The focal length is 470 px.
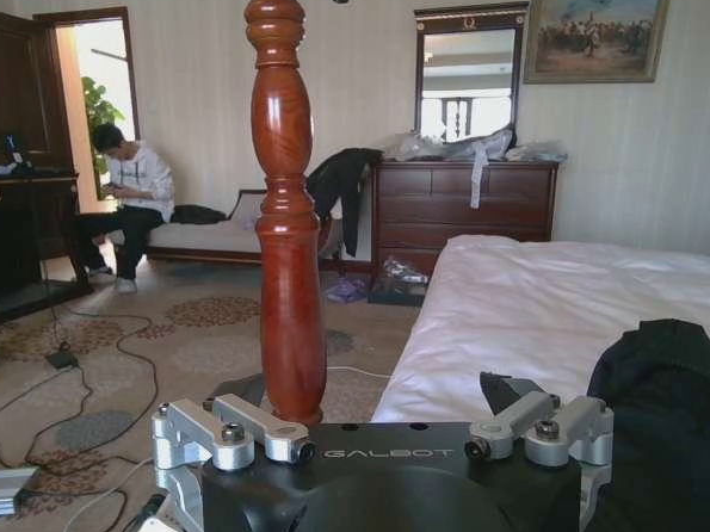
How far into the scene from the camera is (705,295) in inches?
40.71

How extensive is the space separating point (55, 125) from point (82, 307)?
7.174 feet

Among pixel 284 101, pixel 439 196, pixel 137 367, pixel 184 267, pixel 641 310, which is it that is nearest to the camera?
pixel 284 101

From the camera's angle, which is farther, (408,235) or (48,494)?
(408,235)

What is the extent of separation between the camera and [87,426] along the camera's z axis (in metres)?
1.616

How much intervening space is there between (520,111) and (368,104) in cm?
110.0

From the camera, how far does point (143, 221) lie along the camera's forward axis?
3.385 meters

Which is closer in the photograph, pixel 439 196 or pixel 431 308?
pixel 431 308

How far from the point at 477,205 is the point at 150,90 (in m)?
2.888

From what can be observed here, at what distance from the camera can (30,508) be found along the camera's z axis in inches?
48.53

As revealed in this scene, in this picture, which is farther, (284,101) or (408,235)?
(408,235)

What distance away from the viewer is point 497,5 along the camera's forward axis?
3168 millimetres

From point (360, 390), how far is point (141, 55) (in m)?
3.524

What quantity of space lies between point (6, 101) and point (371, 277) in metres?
3.317

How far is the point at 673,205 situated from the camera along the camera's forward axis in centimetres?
322.5

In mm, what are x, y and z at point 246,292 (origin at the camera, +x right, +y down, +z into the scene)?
(-749, 186, 3238)

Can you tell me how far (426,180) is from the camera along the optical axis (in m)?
3.115

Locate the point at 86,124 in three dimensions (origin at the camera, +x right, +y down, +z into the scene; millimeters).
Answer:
(-2565, -1352, 4454)

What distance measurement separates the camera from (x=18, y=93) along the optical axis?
386.5 centimetres

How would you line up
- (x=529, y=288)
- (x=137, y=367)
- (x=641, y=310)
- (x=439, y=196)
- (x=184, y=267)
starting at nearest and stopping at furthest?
(x=641, y=310) → (x=529, y=288) → (x=137, y=367) → (x=439, y=196) → (x=184, y=267)

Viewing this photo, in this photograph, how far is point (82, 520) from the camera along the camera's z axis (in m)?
1.193

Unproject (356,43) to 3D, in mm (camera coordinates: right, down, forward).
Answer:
(9, -1642, 3485)

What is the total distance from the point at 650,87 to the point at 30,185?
3.892 m
